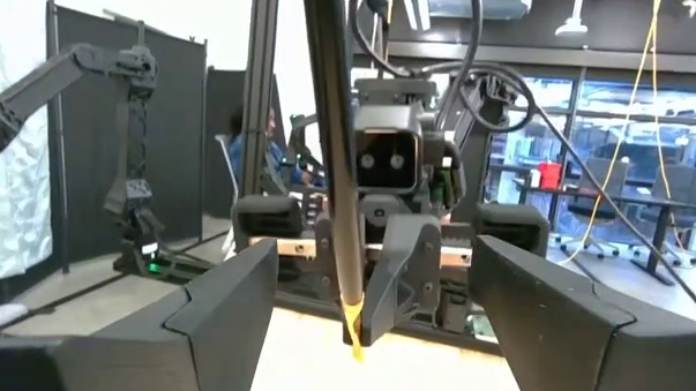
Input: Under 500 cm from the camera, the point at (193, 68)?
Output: Yes.
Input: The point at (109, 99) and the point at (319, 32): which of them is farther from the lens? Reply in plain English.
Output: I'd go with the point at (109, 99).
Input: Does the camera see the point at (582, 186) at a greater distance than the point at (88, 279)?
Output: Yes.
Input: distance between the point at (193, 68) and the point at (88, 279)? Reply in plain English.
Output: 175 cm
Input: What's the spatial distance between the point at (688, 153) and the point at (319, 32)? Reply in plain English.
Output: 496 cm or so.
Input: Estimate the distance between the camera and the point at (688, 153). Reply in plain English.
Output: About 369 cm.
